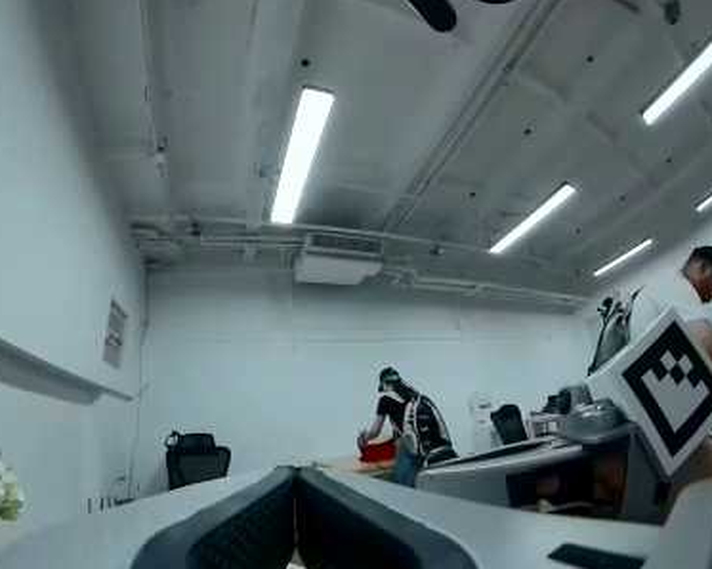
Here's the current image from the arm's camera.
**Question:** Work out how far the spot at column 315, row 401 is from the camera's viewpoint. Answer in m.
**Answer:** 3.10 m

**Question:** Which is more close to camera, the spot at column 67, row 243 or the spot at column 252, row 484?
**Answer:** the spot at column 252, row 484

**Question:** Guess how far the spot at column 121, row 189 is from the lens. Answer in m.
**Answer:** 2.00 m

